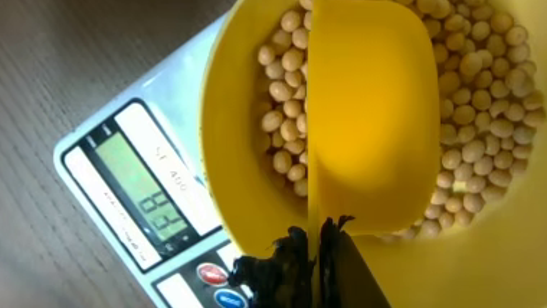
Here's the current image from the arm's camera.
> Which border of the frame, left or right, lies nearest the beans?
right
> Would rotating the camera to the right push the beans further from the centre of view?
no
